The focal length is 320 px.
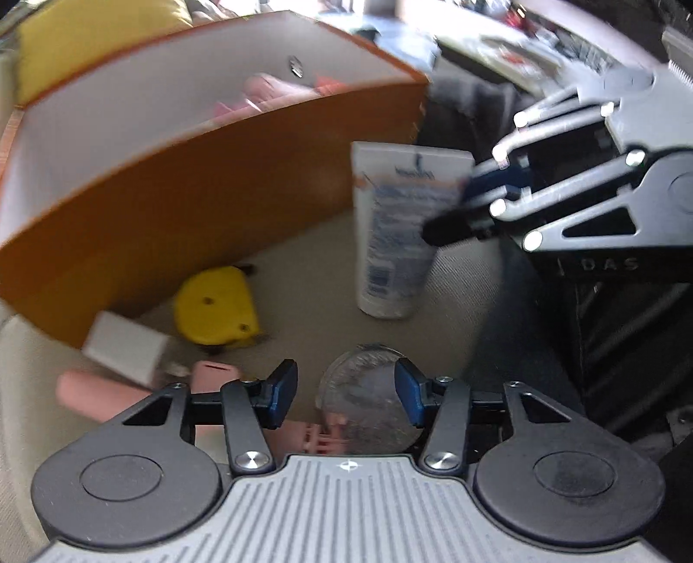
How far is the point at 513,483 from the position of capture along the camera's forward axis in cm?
5.0

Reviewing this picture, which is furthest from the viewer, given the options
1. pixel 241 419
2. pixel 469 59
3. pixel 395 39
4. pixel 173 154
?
pixel 395 39

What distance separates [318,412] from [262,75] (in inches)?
12.79

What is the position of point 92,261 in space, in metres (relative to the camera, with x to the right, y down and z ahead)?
(-0.136, -0.017, 0.135)

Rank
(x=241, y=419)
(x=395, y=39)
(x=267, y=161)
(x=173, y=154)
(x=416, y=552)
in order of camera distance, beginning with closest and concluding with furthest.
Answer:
(x=416, y=552)
(x=241, y=419)
(x=173, y=154)
(x=267, y=161)
(x=395, y=39)

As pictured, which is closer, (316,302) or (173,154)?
(173,154)

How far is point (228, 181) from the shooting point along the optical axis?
16.2cm

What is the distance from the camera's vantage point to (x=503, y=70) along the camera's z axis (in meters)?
0.498

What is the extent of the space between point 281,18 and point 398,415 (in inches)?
14.14

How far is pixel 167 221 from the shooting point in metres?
0.154

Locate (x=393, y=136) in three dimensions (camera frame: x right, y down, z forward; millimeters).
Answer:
(35, -115, 217)

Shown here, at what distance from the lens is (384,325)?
8.20 inches

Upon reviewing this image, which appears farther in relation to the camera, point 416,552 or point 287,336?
point 287,336

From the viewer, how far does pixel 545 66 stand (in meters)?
0.535

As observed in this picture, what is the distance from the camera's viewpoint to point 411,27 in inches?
70.75

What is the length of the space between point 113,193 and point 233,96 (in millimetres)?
233

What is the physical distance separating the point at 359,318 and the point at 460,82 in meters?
0.267

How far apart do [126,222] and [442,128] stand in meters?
0.312

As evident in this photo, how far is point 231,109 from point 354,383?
30.0 centimetres

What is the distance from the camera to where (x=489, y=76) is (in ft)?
1.767

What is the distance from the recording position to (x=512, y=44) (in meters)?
0.582

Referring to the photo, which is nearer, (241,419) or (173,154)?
(241,419)

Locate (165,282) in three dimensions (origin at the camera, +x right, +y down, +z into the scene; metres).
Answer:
(-0.119, -0.008, 0.189)
